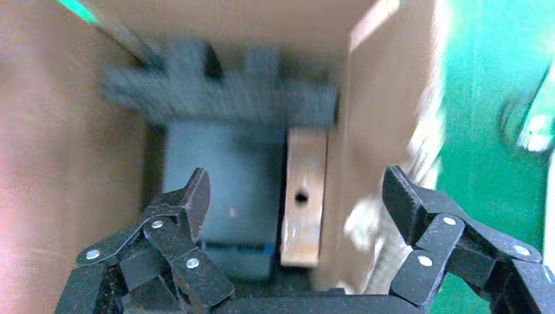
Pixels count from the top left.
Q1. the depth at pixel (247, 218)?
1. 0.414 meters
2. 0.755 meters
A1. 1

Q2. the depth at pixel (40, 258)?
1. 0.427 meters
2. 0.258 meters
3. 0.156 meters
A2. 2

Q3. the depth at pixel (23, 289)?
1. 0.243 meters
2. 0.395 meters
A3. 1

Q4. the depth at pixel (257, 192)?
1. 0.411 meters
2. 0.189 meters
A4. 1

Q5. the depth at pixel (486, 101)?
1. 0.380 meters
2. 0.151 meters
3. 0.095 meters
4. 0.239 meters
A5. 1

